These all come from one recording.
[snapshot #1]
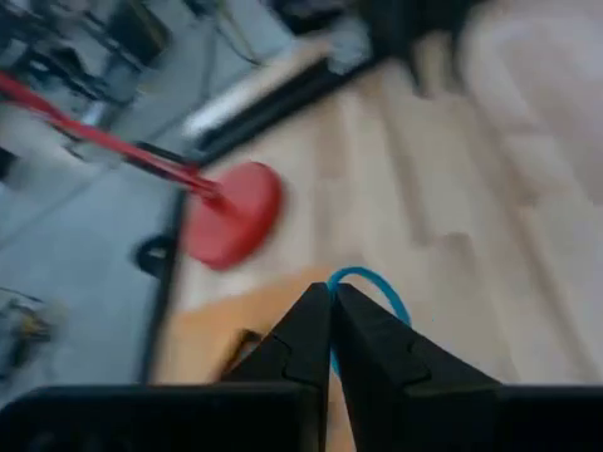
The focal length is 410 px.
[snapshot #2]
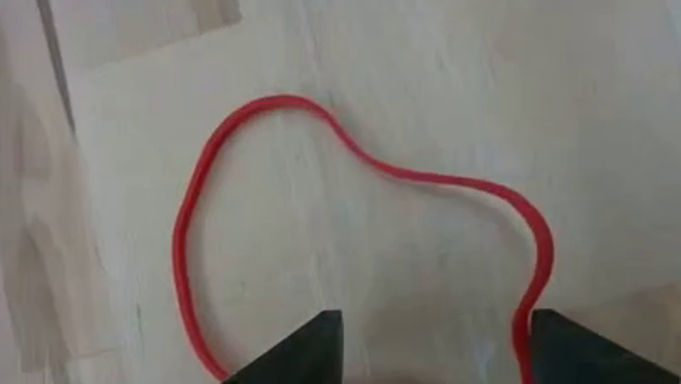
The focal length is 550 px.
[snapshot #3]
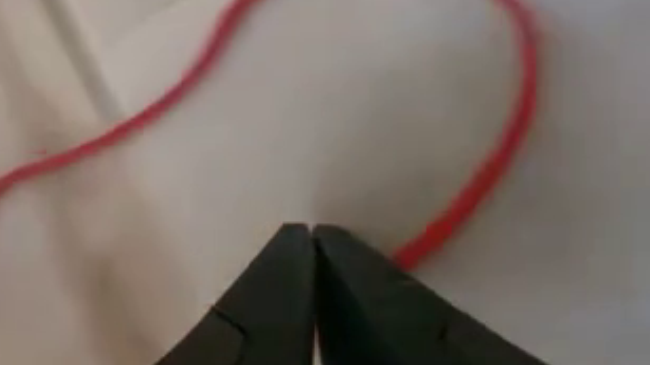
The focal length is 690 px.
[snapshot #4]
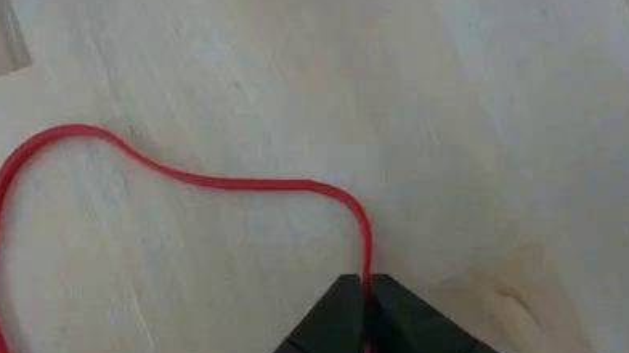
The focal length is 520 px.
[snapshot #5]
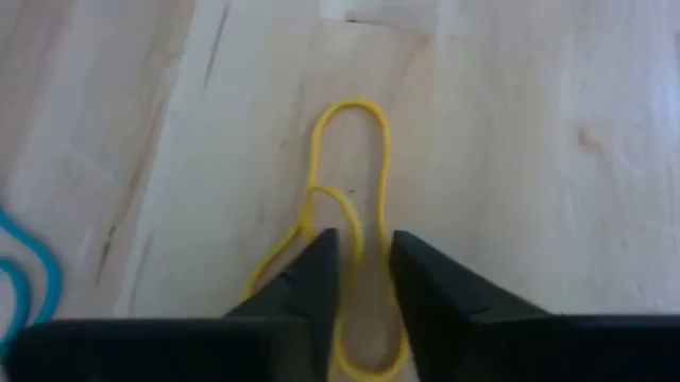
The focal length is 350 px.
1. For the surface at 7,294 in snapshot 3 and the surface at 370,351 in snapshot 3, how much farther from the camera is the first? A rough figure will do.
The additional distance from the camera to the surface at 7,294 in snapshot 3, beyond the surface at 370,351 in snapshot 3, is 5 cm.
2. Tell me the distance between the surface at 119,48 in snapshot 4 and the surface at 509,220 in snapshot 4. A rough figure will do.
The segment joining the surface at 119,48 in snapshot 4 and the surface at 509,220 in snapshot 4 has a length of 10 cm.
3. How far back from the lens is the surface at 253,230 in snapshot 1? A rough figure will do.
The surface at 253,230 in snapshot 1 is at a depth of 46 cm.
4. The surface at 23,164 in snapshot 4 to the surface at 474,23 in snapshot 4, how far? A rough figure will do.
In the real scene, the surface at 23,164 in snapshot 4 and the surface at 474,23 in snapshot 4 are separated by 12 cm, point to point.
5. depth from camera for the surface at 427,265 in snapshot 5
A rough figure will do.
From where the picture was taken, the surface at 427,265 in snapshot 5 is about 8 cm away.
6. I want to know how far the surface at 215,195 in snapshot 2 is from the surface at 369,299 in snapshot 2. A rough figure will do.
The vector from the surface at 215,195 in snapshot 2 to the surface at 369,299 in snapshot 2 has a length of 4 cm.
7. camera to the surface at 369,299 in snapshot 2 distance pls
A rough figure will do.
The camera depth at the surface at 369,299 in snapshot 2 is 12 cm.
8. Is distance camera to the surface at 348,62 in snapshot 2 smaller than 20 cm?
yes
